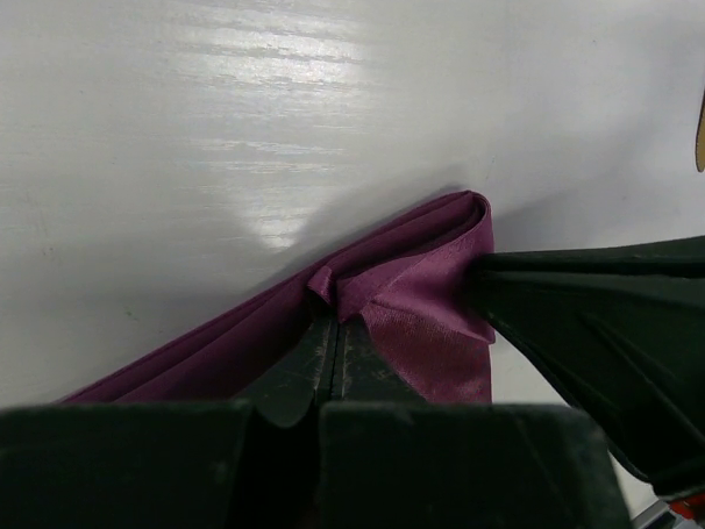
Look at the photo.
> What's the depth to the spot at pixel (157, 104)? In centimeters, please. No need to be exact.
11 centimeters
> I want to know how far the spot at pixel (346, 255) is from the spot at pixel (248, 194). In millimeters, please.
36 millimeters
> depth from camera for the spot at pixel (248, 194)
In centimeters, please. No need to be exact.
12 centimeters
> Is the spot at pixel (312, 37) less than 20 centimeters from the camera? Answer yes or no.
Yes
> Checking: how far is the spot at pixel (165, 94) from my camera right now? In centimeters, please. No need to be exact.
11 centimeters
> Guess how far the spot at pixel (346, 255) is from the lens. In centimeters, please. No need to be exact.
14 centimeters
